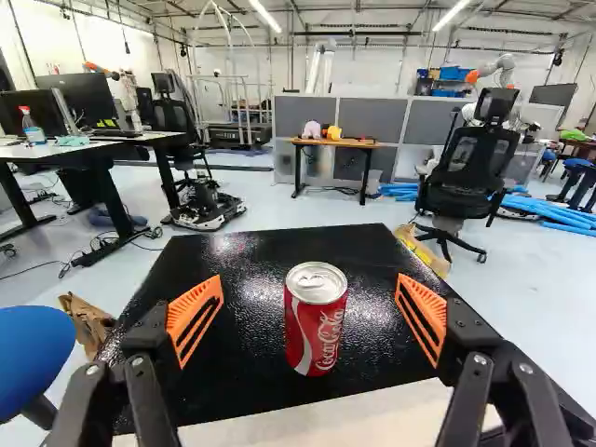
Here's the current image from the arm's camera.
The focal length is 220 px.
Operator: camera to the pale strip at column 326, row 419 distance pls
Use metres. Roughly is fine.
Robot: 0.2 metres
Operator: From this vantage point, how far off is the small wooden-topped table at column 337, row 142, in metres? Roughly is fine.
Robot: 2.4 metres
Operator: What distance is the black office chair at column 466, row 177 from the camera at, in metres? Roughly is fine.
Robot: 1.5 metres
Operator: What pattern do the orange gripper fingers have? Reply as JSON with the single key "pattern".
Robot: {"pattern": "ridged"}
Operator: Depth to the spot at column 233, row 256, please. Use metres. Roughly is fine.
Robot: 0.4 metres
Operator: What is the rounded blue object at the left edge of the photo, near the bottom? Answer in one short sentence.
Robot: It looks like the seat of a stool or chair.
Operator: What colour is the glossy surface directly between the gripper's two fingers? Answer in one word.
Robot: Black
